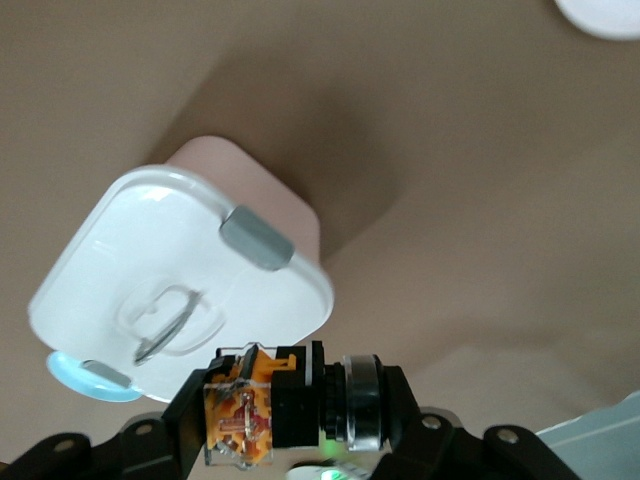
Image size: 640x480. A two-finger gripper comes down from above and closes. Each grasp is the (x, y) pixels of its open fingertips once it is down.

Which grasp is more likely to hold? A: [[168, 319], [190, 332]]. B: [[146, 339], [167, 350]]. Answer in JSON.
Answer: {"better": "B", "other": "off_balance"}

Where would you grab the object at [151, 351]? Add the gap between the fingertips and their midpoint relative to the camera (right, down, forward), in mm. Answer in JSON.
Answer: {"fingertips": [[145, 338], [168, 351]], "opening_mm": 30, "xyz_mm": [-187, 117, 436]}

